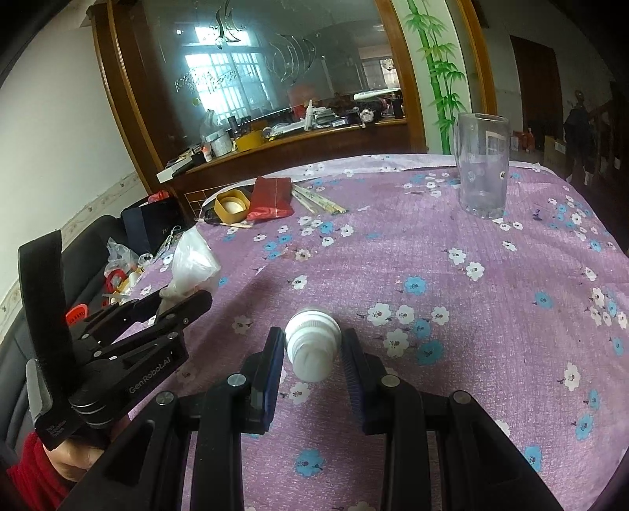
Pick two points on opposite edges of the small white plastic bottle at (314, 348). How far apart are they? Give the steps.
Actual size ≈ 3.8 cm
Endpoints: (310, 309), (318, 382)
Size in pixels = √((318 - 310)² + (382 - 309)²) = 73 px
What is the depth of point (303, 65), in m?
0.646
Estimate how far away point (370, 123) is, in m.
0.585
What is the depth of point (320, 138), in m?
0.669
